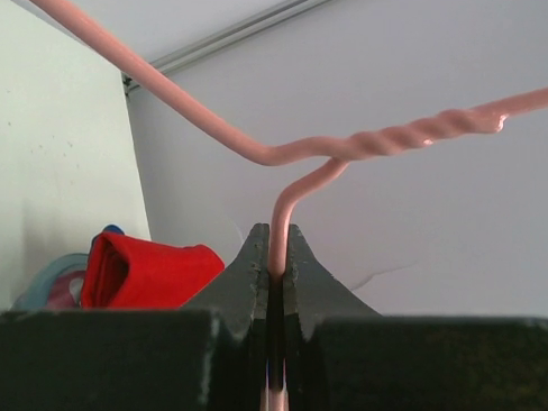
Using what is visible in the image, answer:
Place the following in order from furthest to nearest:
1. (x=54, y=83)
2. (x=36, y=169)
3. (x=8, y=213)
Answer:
(x=54, y=83) → (x=36, y=169) → (x=8, y=213)

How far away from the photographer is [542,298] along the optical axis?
2.234ft

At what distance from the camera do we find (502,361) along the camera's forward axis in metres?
0.033

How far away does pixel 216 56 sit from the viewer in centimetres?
92.8

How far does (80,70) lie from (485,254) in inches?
30.48

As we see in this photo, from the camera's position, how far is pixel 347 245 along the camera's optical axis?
2.586 feet

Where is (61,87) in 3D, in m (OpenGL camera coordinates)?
(-0.354, 0.197, -0.724)

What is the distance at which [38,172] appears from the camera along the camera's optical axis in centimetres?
62.9

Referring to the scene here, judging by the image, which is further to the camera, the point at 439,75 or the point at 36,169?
the point at 439,75

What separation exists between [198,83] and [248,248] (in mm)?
871

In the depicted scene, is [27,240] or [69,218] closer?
[27,240]

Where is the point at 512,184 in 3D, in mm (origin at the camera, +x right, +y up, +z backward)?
(396, 34, -715)

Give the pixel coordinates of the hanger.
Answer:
(391, 142)

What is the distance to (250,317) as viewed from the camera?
77mm

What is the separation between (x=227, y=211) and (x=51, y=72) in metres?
0.392

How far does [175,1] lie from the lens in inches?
31.11

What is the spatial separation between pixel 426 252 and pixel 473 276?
0.083 m

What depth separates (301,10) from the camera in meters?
0.870
